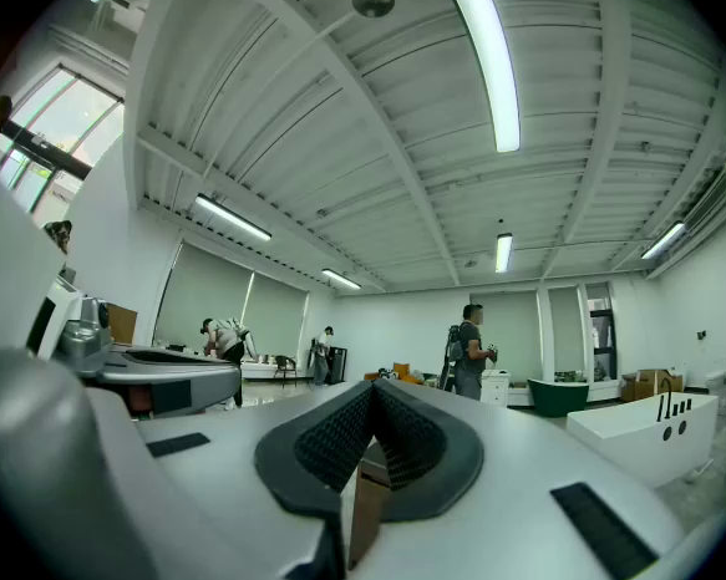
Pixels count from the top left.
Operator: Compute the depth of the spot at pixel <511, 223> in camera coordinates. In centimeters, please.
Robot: 207.3 cm
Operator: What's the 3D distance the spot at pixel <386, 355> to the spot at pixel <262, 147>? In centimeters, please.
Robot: 470.6 cm
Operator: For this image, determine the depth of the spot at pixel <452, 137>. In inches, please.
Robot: 49.1 in
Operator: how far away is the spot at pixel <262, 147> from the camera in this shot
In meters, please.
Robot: 1.515 m
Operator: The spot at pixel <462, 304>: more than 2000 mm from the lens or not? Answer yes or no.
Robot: yes
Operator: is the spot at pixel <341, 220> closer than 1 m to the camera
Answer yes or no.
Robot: no
